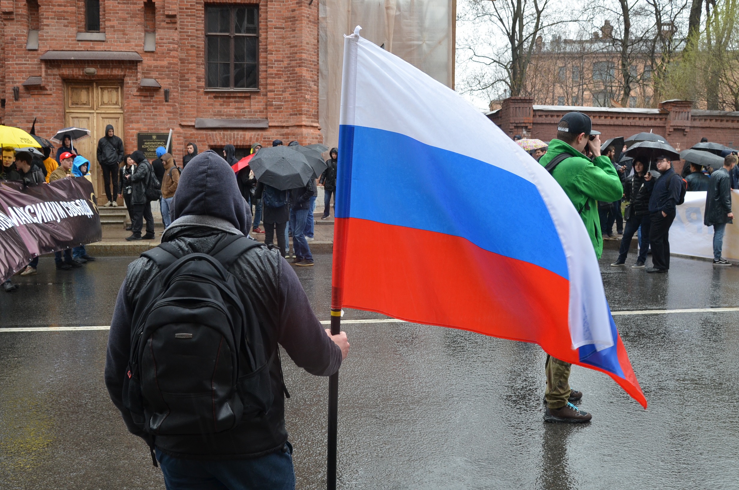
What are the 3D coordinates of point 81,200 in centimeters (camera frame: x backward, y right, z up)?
(-1089, -471, 73)

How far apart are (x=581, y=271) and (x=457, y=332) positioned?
4.53 metres

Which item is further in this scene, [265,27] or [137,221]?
[265,27]

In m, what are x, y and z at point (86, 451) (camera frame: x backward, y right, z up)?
(-4.10, -1.74, -1.27)

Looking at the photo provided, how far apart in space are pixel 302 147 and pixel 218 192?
406 inches

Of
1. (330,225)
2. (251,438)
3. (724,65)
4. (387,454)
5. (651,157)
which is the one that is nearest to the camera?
(251,438)

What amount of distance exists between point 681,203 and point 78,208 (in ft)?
32.3

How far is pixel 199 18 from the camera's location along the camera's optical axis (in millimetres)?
17766

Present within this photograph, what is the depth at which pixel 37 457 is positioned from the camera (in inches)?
158

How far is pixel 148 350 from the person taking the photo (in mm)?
1896

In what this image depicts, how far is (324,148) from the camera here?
1332 cm

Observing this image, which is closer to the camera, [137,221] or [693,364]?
[693,364]

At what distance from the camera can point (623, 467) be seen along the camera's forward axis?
3965 millimetres

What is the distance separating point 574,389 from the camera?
209 inches

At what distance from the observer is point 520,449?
4.20 m

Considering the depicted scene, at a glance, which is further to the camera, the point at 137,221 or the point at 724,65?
the point at 724,65

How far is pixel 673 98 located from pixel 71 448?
2762cm

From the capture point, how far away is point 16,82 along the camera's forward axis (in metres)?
17.1

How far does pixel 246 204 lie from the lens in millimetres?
2355

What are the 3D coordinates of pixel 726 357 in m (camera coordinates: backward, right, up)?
(-6.21, 3.33, -1.05)

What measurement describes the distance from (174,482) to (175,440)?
196 mm

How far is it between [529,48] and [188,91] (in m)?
21.2

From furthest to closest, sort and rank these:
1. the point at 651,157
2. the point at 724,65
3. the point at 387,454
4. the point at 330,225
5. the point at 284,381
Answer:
the point at 724,65, the point at 330,225, the point at 651,157, the point at 284,381, the point at 387,454
